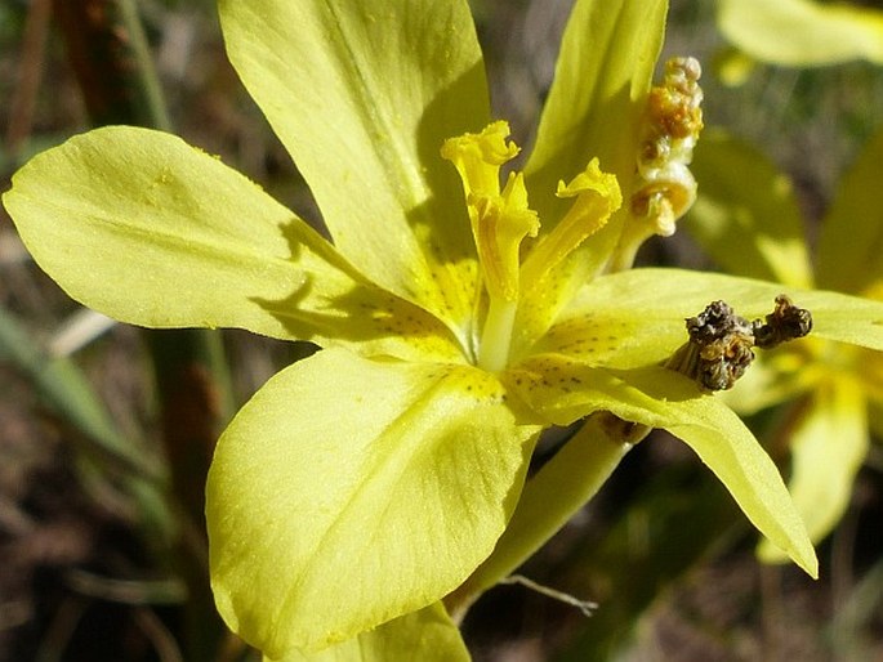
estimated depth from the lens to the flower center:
0.097m
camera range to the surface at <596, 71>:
0.101m
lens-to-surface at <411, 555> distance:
0.082m
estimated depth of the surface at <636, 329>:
0.099m
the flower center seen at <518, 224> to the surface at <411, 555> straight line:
0.021m
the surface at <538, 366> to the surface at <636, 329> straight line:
0.006m
